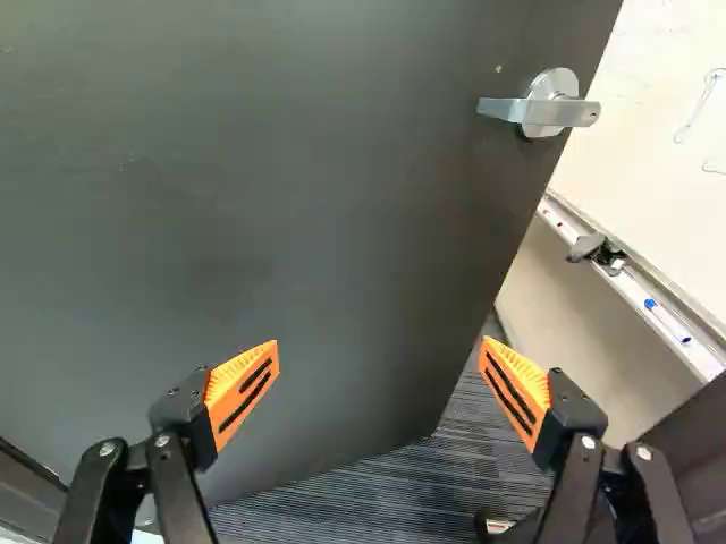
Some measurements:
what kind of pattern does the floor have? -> it has thin streaky lines in dark and lighter grey.
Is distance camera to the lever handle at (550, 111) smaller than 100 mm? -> No
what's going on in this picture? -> a gripper with two orange-tipped fingers is in front of a dark door with a metal handle, next to a whiteboard with a tray.
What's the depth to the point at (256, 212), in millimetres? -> 333 mm
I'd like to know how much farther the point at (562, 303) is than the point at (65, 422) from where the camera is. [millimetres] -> 650 mm
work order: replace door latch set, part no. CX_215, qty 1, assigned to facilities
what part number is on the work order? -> CX_215
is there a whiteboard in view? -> yes, on the right
